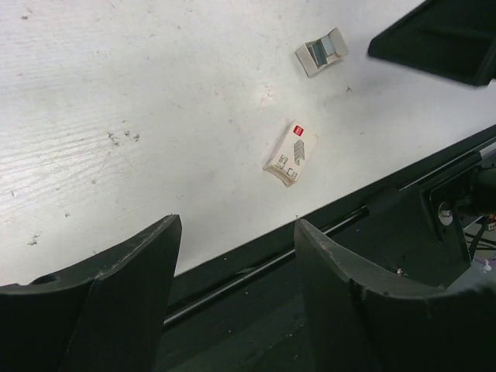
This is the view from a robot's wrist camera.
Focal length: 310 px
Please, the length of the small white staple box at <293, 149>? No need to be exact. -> 5 centimetres or so.
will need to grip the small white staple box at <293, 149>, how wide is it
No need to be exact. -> It's about 3 centimetres across.
